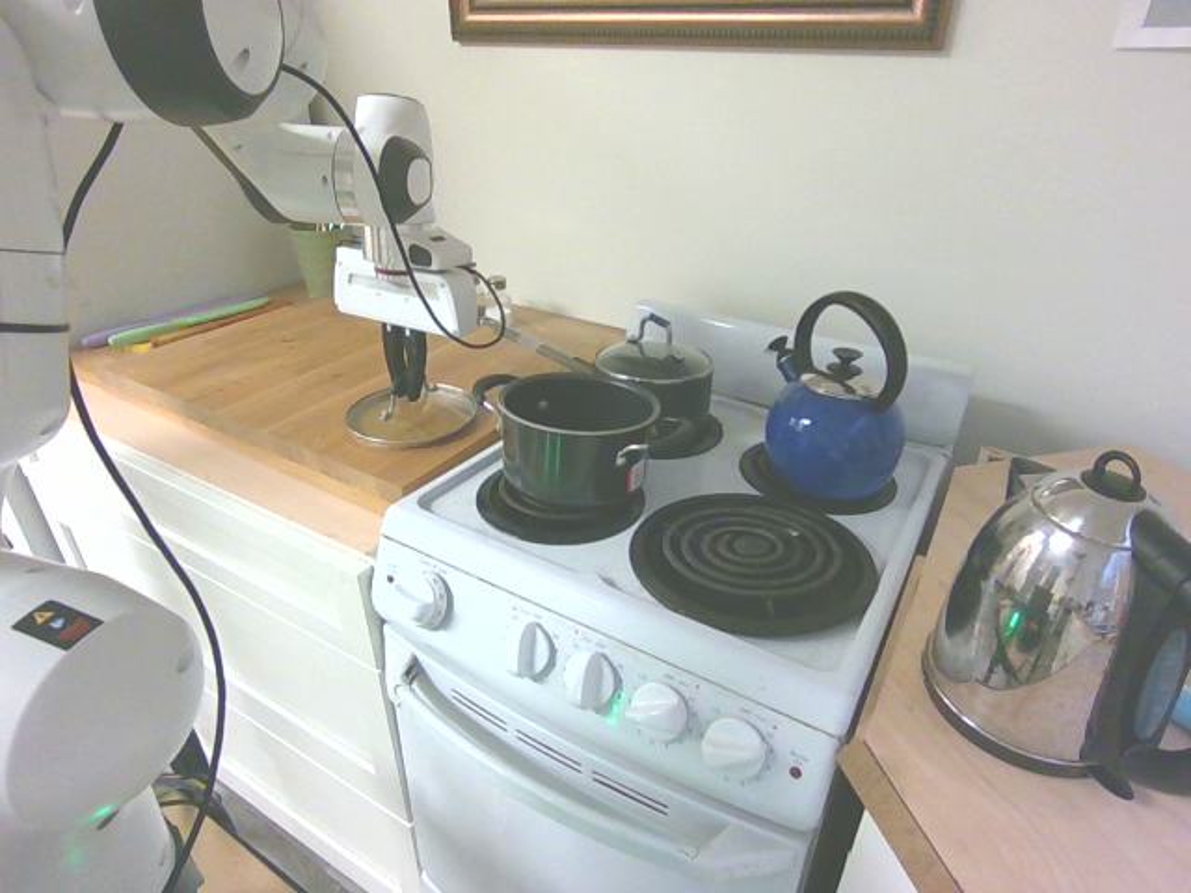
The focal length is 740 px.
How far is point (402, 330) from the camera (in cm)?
89.7
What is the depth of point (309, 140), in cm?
71.4
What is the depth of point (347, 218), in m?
0.742
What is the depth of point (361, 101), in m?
0.775
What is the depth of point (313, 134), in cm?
71.7
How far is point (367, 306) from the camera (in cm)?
90.2
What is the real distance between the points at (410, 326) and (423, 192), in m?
0.170
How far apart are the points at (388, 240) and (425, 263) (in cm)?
5.1
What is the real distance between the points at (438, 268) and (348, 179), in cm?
13.6
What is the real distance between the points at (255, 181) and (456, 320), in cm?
24.2
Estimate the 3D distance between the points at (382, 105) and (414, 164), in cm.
8.4
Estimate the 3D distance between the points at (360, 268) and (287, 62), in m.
0.400
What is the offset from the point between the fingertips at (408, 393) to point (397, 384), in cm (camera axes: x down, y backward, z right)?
-1.1, 1.2, -1.1
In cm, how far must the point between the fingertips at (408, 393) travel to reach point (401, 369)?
3.3
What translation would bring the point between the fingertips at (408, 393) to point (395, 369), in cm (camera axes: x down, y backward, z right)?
-2.9, 1.9, -1.2
